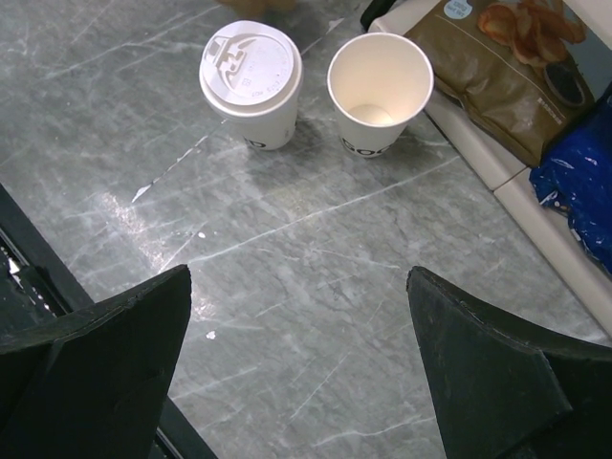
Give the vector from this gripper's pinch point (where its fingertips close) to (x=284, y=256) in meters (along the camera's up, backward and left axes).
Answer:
(-0.013, -0.254, 0.025)

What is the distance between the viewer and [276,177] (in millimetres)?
419

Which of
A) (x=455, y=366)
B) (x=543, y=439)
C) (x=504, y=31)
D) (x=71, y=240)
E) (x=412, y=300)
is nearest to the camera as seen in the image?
(x=543, y=439)

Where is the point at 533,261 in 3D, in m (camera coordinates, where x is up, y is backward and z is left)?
(-0.036, -0.393, -0.231)

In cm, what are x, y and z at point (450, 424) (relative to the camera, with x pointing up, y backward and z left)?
(-5.5, -10.4, -3.8)

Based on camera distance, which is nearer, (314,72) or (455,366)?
(455,366)

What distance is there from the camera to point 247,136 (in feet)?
1.232

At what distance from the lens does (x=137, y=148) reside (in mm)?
432

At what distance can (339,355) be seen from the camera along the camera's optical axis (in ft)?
1.260

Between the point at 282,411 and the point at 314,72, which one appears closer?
the point at 282,411

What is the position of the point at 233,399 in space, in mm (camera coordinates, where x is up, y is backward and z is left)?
(-175, -380, 81)

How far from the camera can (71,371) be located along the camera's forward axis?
0.249 ft

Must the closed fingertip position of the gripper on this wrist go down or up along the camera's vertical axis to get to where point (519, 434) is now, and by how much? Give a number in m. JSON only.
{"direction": "down", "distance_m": 0.020}

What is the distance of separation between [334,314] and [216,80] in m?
0.248

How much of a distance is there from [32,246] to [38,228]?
2.1 centimetres

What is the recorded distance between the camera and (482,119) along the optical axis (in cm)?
37.7

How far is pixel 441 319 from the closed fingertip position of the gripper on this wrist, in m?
0.058

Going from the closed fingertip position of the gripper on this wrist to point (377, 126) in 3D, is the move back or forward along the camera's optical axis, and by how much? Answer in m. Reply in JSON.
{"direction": "forward", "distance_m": 0.161}

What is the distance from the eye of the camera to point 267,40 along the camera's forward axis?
32.0cm

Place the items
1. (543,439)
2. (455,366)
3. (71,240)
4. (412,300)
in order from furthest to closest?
(71,240)
(412,300)
(455,366)
(543,439)

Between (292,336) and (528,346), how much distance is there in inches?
13.26

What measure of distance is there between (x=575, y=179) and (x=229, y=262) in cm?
34.5

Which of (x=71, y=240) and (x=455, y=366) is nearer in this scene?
(x=455, y=366)

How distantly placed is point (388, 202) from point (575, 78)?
21.3 cm

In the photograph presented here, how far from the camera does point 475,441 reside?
87mm

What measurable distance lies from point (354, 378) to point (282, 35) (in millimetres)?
330

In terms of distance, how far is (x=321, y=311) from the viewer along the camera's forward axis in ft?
1.287
